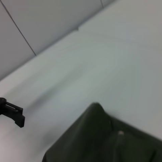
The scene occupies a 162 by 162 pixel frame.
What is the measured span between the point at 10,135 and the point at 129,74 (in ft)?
1.12

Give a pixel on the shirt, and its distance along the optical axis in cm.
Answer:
(116, 141), 36.9 cm

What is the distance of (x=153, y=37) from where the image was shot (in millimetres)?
592

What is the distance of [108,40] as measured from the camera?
27.01 inches

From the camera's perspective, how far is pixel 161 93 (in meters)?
0.43

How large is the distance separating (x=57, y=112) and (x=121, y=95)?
17.0 centimetres

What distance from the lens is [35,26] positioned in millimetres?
831

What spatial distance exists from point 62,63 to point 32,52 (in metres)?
0.22

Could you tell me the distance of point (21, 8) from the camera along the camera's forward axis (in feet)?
2.55

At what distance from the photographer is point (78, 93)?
0.54 meters

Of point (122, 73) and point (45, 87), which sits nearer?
point (122, 73)

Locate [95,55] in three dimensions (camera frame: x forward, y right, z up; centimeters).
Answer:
(64.8, 4.8, 8.1)

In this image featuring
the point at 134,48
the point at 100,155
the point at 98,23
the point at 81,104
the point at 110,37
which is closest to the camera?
the point at 100,155

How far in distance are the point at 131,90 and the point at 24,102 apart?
324 mm

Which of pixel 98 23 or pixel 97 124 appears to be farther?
pixel 98 23

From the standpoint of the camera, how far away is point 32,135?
1.647 feet

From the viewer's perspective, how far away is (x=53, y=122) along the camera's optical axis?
0.50 m

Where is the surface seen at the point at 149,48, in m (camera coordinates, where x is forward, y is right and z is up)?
(0.563, 0.189, 0.091)
